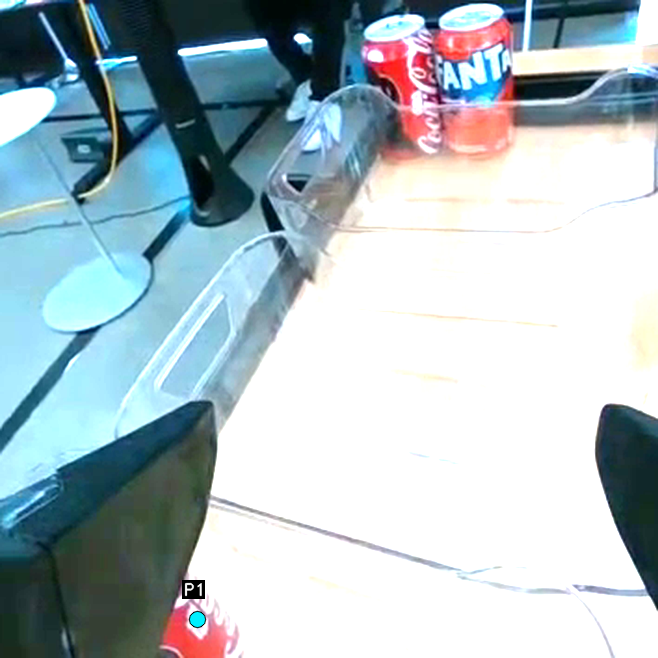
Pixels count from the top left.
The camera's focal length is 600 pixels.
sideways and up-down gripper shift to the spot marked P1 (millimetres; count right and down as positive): -66, +142
